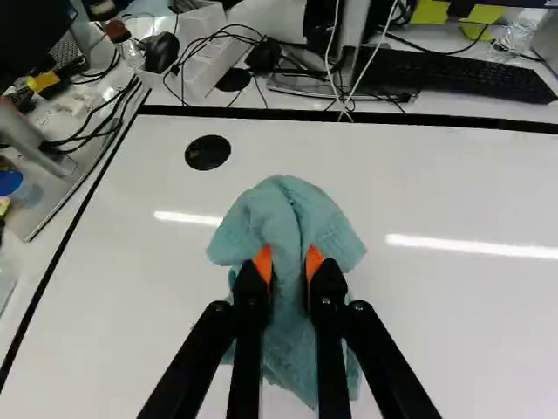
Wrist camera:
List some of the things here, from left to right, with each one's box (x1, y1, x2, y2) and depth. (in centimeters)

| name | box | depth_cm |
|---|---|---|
| plastic bottle | [105, 20, 143, 68] | 51.2 |
| black computer mouse | [144, 31, 180, 74] | 44.3 |
| monitor stand | [267, 52, 418, 100] | 46.5 |
| black keyboard | [355, 48, 558, 104] | 45.1 |

